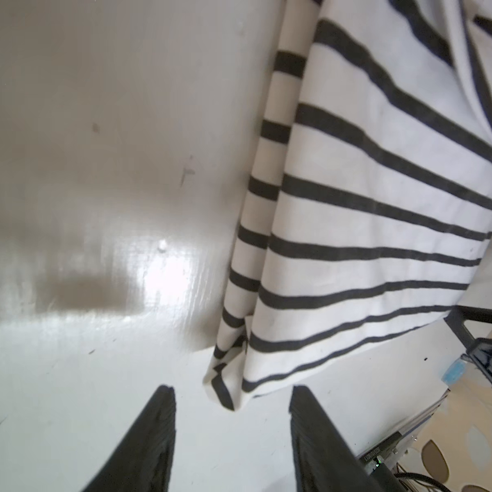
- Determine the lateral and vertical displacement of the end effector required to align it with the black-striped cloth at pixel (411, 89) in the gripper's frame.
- right 6.1 centimetres / up 9.0 centimetres
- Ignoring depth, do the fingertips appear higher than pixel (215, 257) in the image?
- no
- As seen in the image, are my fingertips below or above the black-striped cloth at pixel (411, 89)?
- below
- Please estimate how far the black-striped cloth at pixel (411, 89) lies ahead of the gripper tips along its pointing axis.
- 4.5 centimetres
